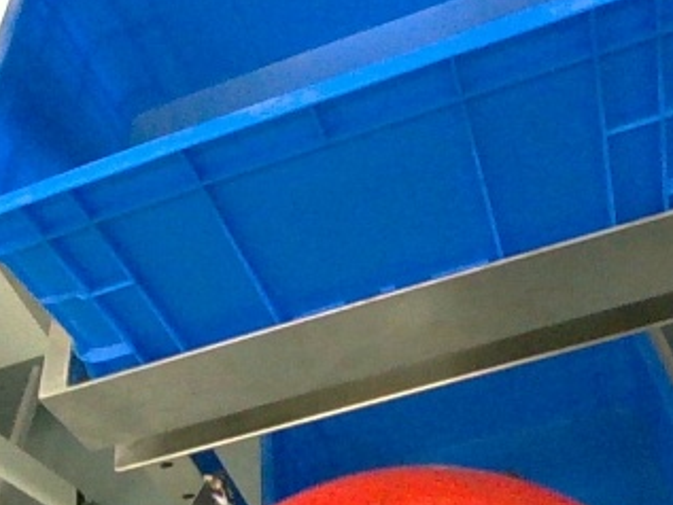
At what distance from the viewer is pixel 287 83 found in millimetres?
716

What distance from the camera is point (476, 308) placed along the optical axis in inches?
20.17

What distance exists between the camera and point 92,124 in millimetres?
671

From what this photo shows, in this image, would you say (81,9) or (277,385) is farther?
(81,9)

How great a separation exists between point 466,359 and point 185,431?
197 millimetres

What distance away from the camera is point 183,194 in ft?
1.46

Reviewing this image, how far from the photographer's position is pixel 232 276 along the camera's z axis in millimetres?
487

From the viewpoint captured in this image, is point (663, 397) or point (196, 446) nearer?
point (196, 446)

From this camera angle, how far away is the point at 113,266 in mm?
472

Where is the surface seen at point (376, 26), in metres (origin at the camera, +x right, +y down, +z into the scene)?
(0.032, -0.187, 0.729)

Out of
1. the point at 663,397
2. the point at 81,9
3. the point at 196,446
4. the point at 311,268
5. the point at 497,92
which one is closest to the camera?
the point at 497,92

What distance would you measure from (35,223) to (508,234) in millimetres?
258

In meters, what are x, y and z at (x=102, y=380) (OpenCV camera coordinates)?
(-0.147, 0.081, 0.523)

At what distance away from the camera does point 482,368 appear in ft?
1.81

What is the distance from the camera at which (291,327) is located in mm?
509

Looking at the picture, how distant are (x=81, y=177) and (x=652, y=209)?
31.0cm

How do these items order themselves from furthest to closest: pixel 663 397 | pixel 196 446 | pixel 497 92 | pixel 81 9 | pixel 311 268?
pixel 663 397
pixel 81 9
pixel 196 446
pixel 311 268
pixel 497 92

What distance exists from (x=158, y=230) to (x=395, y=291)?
0.14m

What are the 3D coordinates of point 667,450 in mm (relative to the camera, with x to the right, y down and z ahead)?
(333, 202, 868)

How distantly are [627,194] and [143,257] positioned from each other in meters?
0.27

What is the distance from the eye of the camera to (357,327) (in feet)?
1.69

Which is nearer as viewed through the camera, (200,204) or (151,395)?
(200,204)

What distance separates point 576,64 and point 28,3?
408 millimetres
